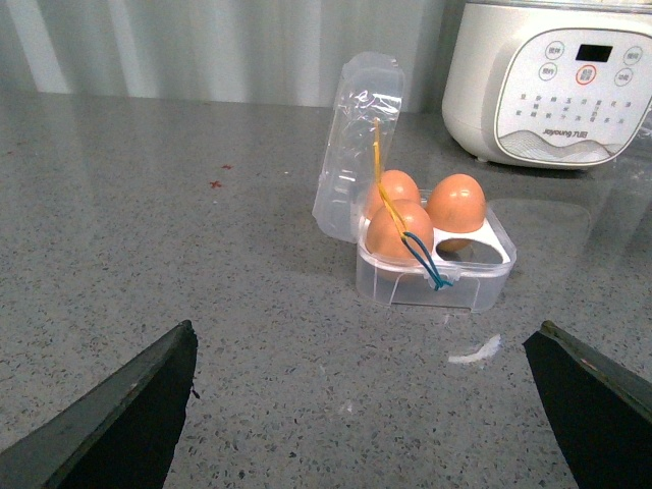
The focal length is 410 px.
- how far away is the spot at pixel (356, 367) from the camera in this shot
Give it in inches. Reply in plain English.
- The spot at pixel (356, 367) appears at a camera distance of 8.6 in.
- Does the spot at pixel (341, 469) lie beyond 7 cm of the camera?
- yes
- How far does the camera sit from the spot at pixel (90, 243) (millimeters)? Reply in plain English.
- The spot at pixel (90, 243) lies at roughly 306 mm from the camera.
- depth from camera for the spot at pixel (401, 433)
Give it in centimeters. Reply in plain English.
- Relative to the camera, the spot at pixel (401, 433) sits at a depth of 18.6 cm.
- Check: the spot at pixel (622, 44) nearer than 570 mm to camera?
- yes
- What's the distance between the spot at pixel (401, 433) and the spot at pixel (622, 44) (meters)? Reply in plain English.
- The Euclidean distance from the spot at pixel (401, 433) to the spot at pixel (622, 44) measures 0.424 m.
